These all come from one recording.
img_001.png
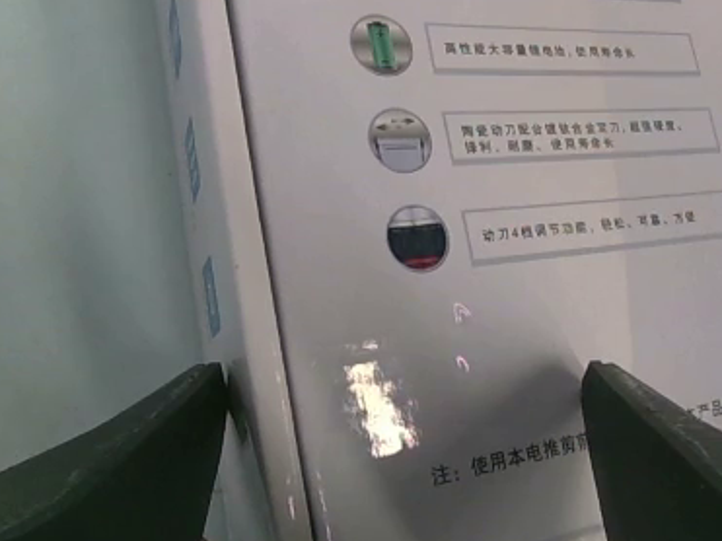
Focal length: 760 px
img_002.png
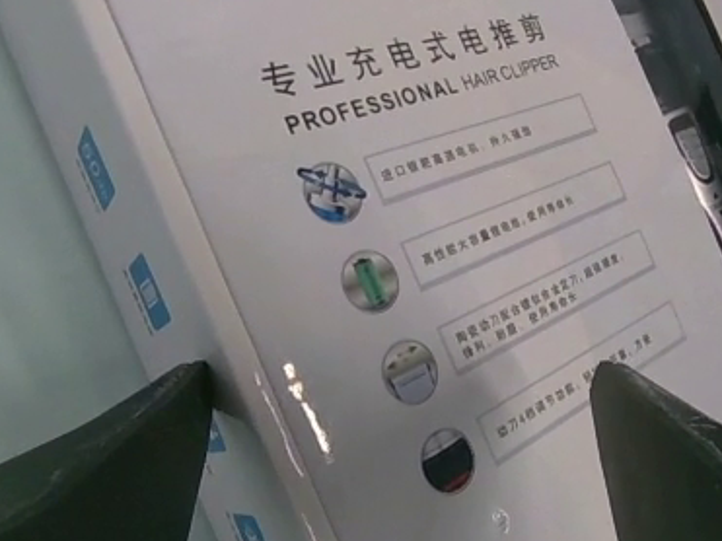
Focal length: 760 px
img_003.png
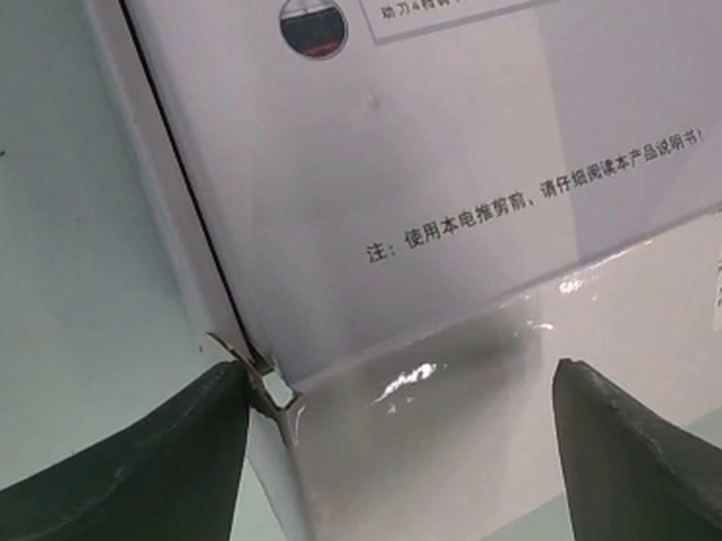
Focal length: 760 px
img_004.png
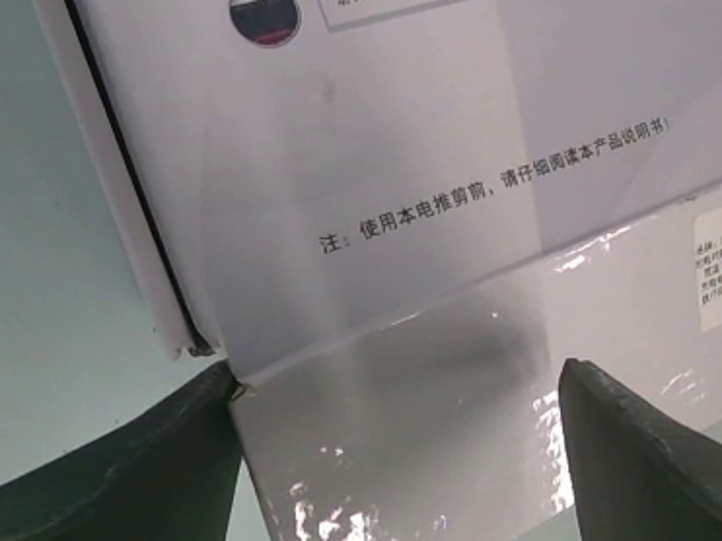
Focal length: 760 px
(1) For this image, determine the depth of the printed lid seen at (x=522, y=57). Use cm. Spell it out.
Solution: fifteen centimetres
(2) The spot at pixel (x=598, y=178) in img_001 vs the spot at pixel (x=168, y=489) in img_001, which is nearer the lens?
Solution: the spot at pixel (x=168, y=489) in img_001
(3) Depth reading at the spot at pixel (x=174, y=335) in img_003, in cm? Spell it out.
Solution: twenty-two centimetres
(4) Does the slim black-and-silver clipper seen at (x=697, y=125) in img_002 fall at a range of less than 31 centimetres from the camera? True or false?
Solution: true
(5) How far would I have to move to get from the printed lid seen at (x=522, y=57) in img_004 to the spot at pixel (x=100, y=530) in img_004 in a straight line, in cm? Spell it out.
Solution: eleven centimetres
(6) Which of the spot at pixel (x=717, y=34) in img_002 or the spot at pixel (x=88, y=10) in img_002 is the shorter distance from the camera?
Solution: the spot at pixel (x=88, y=10) in img_002
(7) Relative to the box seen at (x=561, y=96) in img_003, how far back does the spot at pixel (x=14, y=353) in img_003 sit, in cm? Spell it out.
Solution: six centimetres
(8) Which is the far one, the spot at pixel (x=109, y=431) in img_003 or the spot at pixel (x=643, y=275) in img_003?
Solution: the spot at pixel (x=109, y=431) in img_003
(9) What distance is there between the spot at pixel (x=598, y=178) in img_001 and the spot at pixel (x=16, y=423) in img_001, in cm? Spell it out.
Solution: fourteen centimetres
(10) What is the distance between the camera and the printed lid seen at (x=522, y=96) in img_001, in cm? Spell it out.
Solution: sixteen centimetres
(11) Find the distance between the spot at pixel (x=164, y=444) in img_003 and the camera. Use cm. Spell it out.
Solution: ten centimetres
